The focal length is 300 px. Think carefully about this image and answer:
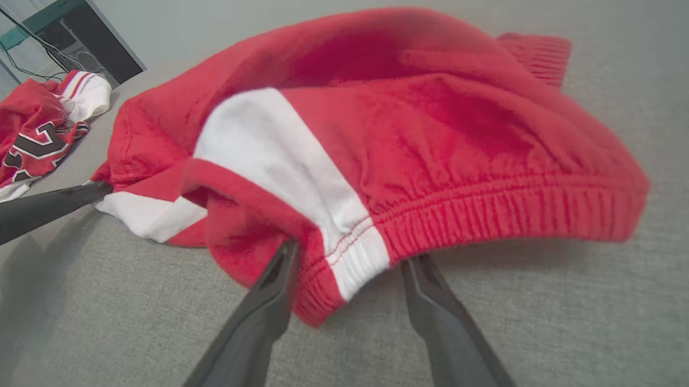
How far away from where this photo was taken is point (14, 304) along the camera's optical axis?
219 millimetres

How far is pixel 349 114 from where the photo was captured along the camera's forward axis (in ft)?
0.37

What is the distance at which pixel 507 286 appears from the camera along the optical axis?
107 mm

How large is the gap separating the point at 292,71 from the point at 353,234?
0.248 ft

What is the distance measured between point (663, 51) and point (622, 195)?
0.15m

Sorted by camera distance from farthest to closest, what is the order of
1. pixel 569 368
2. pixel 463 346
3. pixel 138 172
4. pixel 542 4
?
pixel 542 4
pixel 138 172
pixel 569 368
pixel 463 346

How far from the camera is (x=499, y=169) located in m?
0.10

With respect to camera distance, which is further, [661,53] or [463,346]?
[661,53]

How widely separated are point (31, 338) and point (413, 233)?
269 millimetres

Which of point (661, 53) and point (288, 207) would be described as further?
point (661, 53)

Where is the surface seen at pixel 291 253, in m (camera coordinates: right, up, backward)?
(-0.018, -0.020, -0.098)

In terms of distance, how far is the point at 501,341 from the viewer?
0.10 metres

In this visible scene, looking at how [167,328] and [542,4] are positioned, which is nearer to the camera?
[167,328]

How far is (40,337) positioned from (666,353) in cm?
32.3

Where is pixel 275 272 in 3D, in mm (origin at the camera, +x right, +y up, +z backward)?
(-22, -25, -91)

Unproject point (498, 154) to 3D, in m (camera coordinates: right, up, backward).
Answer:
(0.051, 0.013, -0.099)

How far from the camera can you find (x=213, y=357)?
0.202 feet

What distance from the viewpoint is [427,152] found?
0.10m

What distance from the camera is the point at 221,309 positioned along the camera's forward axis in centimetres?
14.4

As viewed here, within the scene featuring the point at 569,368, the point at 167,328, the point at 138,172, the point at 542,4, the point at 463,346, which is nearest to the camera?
the point at 463,346

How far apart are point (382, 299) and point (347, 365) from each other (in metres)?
0.03

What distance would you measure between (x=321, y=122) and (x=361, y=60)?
0.04m

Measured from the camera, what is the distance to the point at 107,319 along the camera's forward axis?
17.0 cm
